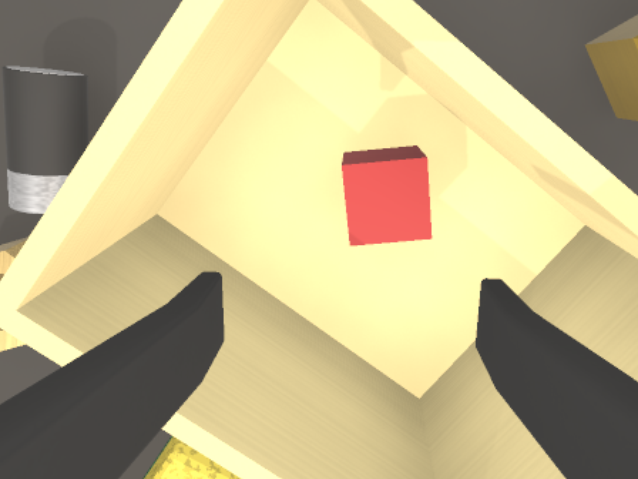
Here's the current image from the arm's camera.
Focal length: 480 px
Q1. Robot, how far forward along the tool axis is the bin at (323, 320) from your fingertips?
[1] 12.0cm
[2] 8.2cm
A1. 2

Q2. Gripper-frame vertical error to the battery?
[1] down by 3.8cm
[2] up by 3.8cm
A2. 2

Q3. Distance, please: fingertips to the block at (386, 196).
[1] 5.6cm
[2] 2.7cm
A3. 1

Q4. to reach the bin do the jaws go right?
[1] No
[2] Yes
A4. 1

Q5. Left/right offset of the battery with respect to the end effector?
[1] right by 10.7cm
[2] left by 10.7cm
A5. 2

